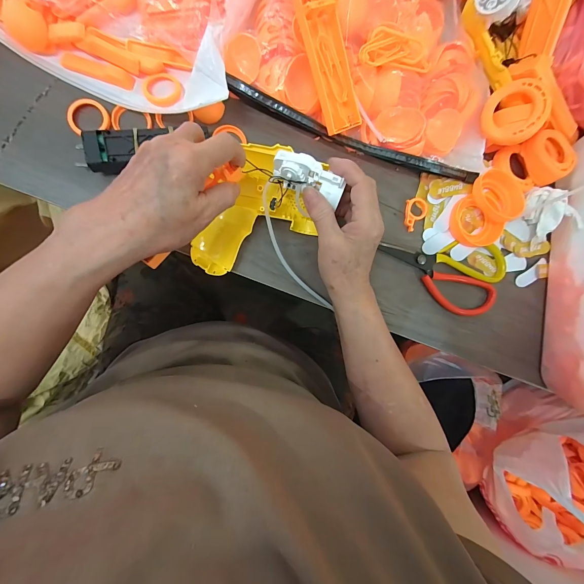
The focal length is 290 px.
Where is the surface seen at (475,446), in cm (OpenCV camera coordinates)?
(36.1, 30.4, 57.1)

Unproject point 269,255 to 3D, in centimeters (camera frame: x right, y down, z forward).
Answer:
(-2.4, -3.9, 31.5)

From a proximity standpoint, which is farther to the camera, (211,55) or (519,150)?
(519,150)

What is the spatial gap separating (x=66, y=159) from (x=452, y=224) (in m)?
0.40

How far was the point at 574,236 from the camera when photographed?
1.062ft

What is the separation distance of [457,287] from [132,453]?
35.5cm

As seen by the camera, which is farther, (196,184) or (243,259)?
(243,259)

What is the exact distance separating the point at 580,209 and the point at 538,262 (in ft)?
0.22

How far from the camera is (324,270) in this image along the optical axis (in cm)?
27.1

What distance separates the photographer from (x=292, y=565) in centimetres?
13.5

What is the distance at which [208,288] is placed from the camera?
51.4 centimetres

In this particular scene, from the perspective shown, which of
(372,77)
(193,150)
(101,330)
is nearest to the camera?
(193,150)

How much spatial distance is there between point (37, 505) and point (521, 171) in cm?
50.3

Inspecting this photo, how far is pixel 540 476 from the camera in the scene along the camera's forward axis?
1.493ft

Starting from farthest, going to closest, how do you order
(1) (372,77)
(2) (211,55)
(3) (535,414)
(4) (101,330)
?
(3) (535,414) → (4) (101,330) → (1) (372,77) → (2) (211,55)

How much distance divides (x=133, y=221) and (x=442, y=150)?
30.6cm

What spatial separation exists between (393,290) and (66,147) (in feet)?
1.19

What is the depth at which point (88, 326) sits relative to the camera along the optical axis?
457 millimetres

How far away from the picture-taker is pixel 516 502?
511mm

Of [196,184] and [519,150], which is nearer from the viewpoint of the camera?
[196,184]

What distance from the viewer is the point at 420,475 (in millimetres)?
268

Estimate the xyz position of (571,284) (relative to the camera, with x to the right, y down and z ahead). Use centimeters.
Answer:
(31.2, -0.9, 32.4)

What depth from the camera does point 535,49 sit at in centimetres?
29.3
